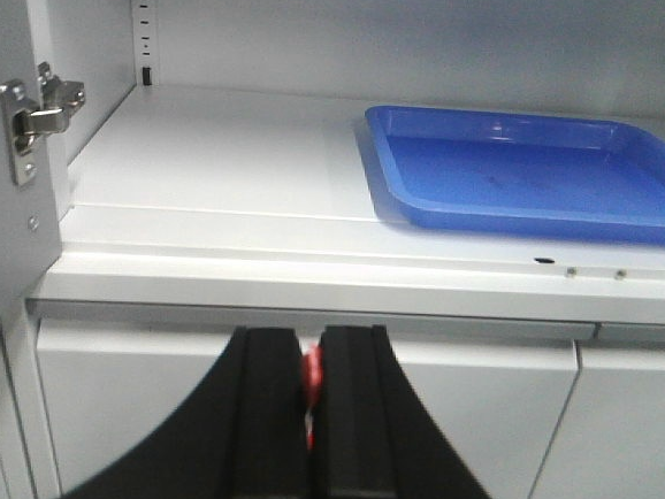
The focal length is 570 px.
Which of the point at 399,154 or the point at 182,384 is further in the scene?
the point at 399,154

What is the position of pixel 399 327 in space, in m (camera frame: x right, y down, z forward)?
(0.050, 0.058, 0.428)

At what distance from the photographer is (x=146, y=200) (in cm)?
46.9

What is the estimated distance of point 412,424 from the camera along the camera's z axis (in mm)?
87

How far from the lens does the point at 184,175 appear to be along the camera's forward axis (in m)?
0.519

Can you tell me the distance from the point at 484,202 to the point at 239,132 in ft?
0.919

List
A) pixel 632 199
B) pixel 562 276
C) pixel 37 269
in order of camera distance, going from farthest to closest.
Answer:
pixel 632 199 → pixel 562 276 → pixel 37 269

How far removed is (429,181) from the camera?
21.82 inches

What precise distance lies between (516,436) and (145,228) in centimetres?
34.7

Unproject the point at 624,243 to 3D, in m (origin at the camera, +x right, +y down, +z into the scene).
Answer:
(0.241, -0.006, 0.479)

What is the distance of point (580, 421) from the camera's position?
1.598 feet

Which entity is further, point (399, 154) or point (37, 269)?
point (399, 154)

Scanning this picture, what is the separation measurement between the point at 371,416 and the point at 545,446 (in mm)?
467

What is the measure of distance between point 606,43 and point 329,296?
0.613 m

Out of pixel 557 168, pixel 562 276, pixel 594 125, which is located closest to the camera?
pixel 562 276

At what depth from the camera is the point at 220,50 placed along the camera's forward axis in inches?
29.15

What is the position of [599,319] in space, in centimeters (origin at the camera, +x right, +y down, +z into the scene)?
(19.8, 5.1, 43.2)

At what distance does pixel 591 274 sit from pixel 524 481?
0.202m

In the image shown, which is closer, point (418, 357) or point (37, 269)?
point (37, 269)

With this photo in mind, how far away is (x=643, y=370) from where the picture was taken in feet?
1.518

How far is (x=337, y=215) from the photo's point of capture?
1.571 ft

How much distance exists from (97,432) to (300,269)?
0.215 m

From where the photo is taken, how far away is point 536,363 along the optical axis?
45.2 cm
